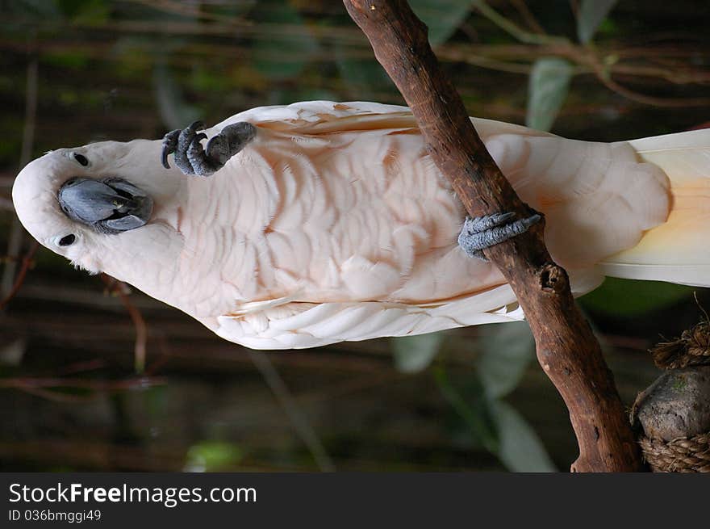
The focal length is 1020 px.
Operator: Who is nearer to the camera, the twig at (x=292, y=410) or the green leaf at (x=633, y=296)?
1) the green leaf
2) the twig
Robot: 1) the green leaf
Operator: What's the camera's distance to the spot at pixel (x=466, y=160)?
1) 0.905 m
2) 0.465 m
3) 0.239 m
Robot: 2) 0.465 m
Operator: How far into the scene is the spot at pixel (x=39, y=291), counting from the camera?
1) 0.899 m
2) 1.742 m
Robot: 1) 0.899 m
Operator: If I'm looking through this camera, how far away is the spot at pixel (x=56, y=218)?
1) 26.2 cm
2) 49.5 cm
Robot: 2) 49.5 cm
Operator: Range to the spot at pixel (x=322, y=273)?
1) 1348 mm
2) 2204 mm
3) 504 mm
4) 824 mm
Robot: 3) 504 mm
